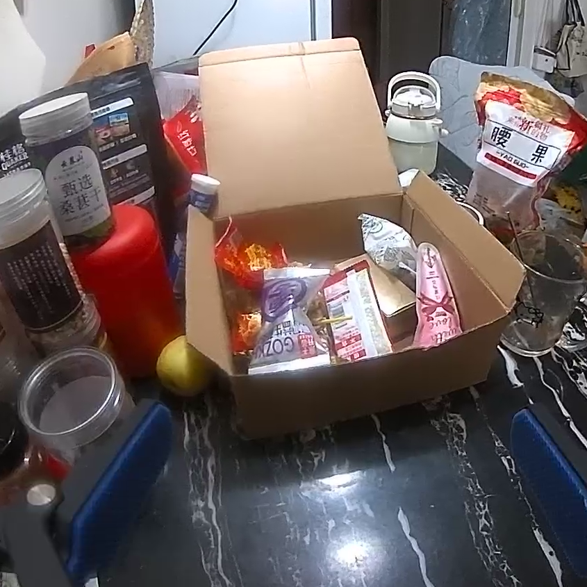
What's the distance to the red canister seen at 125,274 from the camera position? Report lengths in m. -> About 0.325 meters from the camera.
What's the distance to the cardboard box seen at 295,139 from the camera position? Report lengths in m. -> About 0.503 meters from the camera.
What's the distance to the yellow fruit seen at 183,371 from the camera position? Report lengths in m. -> About 0.350 meters from the camera.
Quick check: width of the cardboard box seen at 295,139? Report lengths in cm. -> 27.9 centimeters, roughly.
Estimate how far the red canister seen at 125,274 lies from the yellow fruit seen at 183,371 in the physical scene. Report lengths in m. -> Approximately 0.098 meters.
